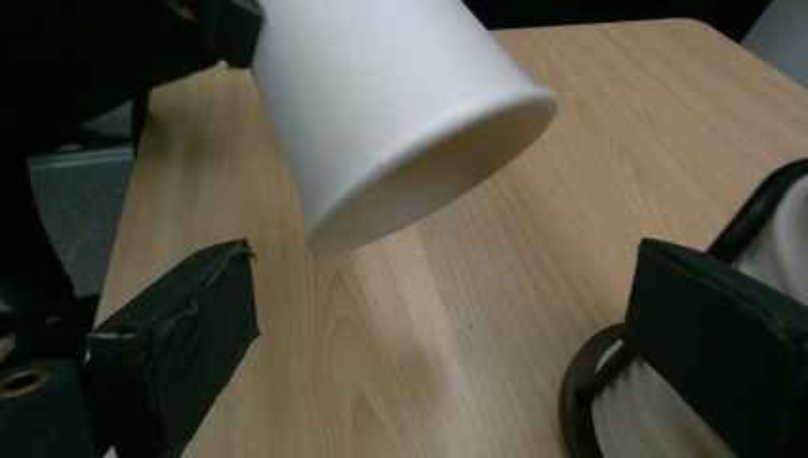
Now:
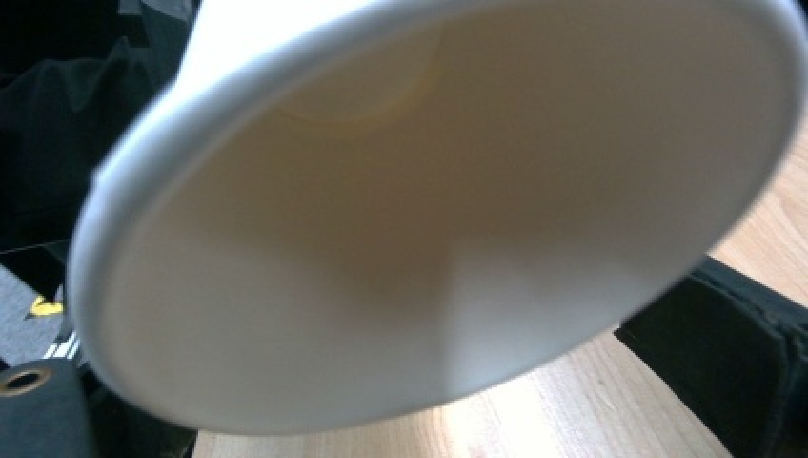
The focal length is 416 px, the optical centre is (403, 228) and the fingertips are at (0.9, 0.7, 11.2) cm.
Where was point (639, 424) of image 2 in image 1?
[495, 361]
